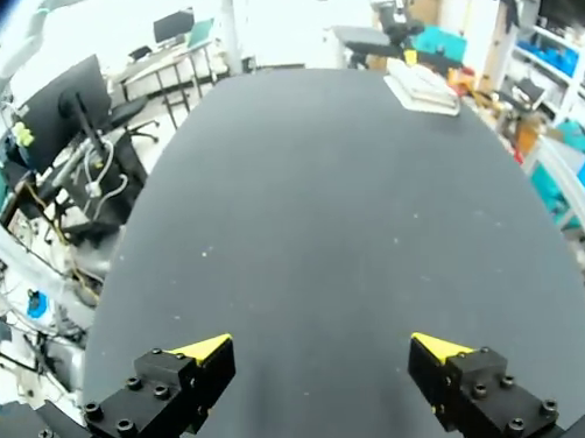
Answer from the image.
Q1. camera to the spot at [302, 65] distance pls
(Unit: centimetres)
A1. 270.9 centimetres

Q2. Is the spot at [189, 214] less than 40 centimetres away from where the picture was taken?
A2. yep

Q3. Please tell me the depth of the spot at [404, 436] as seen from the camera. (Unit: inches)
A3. 4.9 inches

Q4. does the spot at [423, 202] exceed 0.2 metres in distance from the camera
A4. yep

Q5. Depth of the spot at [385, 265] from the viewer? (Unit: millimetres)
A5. 228 millimetres

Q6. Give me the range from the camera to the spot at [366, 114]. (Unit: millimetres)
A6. 427 millimetres

